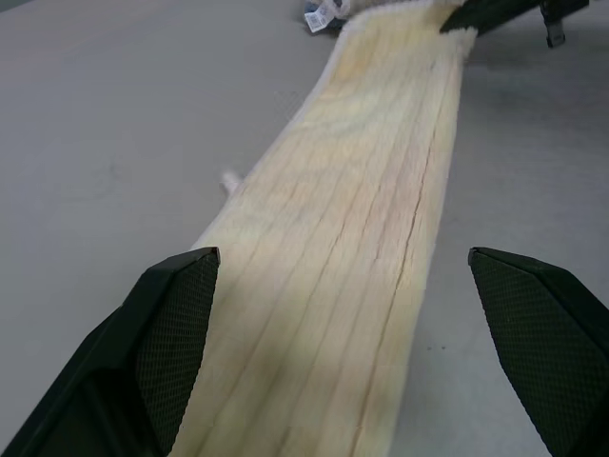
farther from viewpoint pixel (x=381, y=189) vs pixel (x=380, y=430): Pixel (x=381, y=189).
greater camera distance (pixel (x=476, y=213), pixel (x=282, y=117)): Pixel (x=282, y=117).
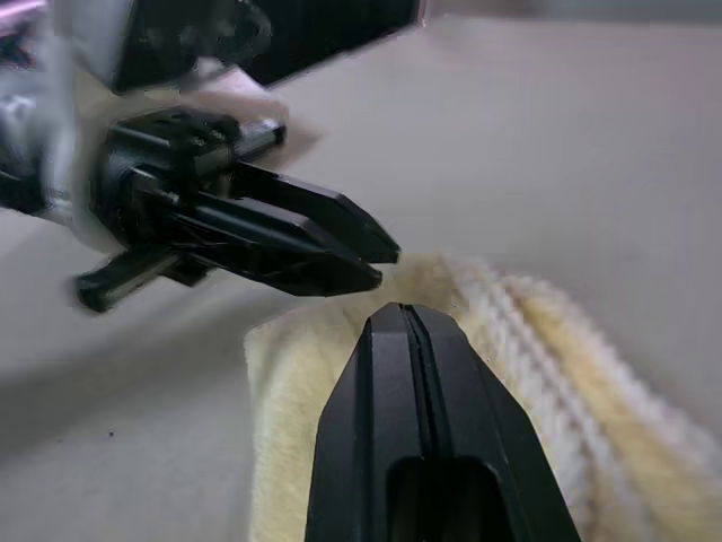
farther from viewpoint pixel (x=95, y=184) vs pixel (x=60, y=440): Pixel (x=60, y=440).
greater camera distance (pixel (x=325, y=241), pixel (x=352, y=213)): Pixel (x=352, y=213).
